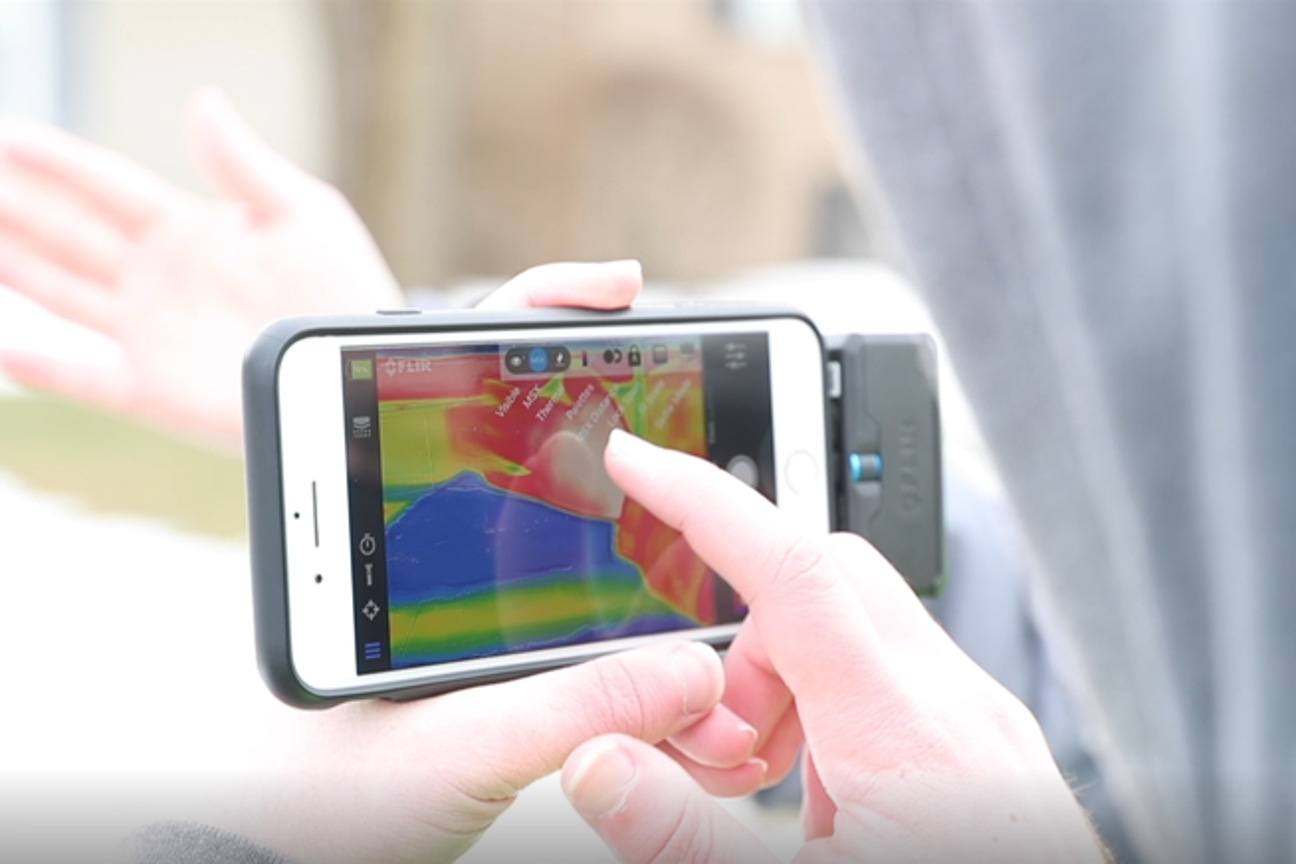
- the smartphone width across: 90 millimeters
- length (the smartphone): 147 millimeters
